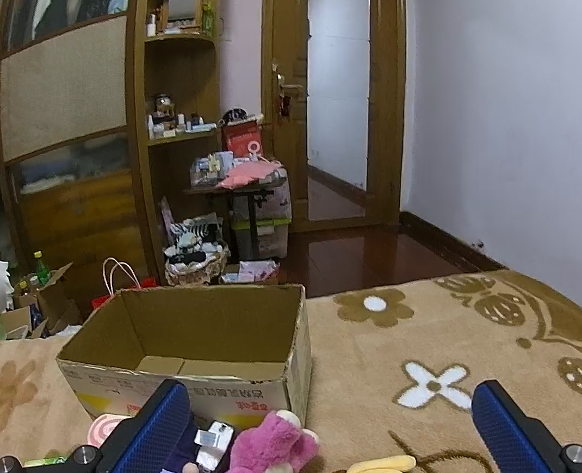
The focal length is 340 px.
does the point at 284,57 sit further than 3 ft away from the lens Yes.
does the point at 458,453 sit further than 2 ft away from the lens No.
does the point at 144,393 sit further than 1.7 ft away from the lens No.
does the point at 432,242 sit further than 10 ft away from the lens No.
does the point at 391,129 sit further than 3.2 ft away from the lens Yes.
